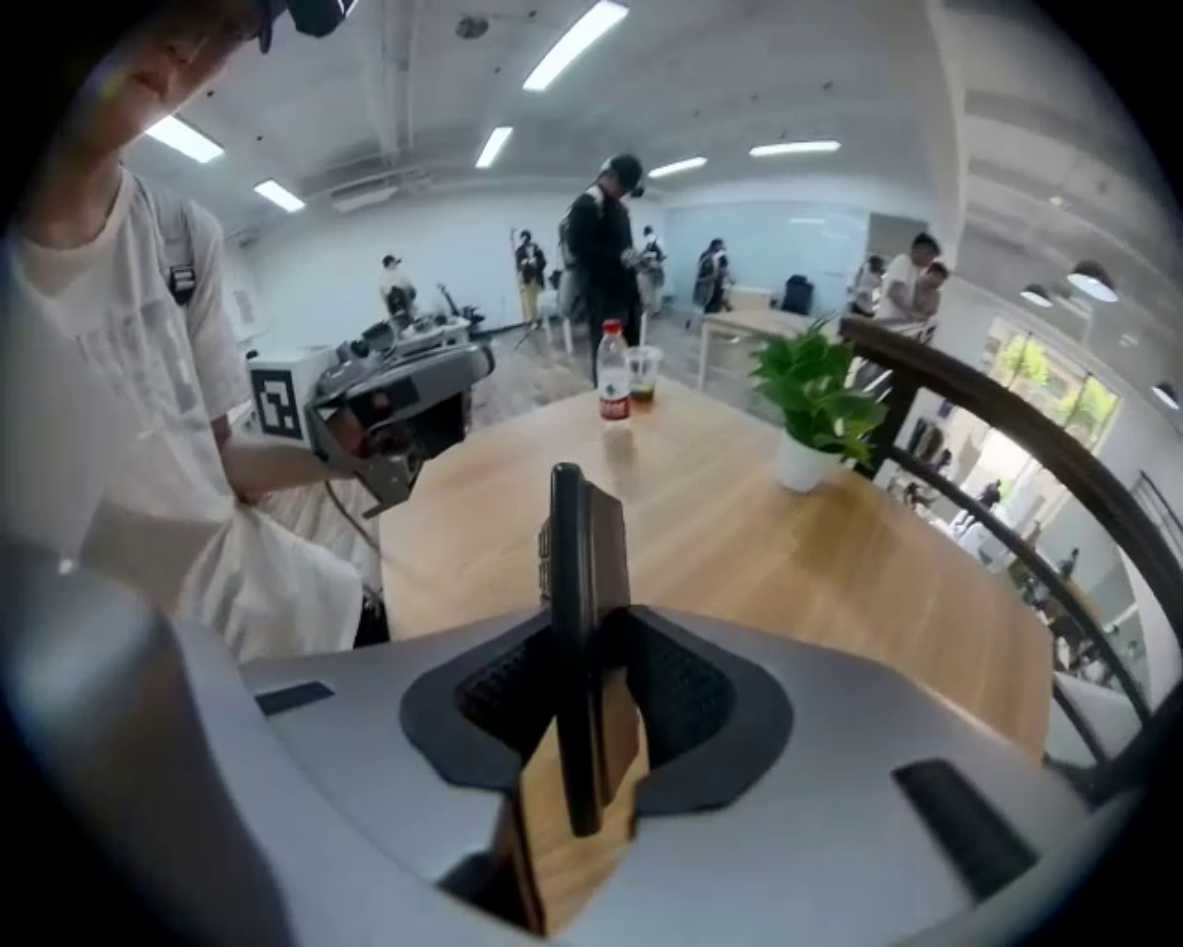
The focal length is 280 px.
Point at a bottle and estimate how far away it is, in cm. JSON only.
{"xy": [614, 350], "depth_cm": 46.9}
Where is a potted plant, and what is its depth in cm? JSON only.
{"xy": [803, 372], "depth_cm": 33.7}
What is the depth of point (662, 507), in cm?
42.3
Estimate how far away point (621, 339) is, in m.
0.468
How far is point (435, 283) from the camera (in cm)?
297.6
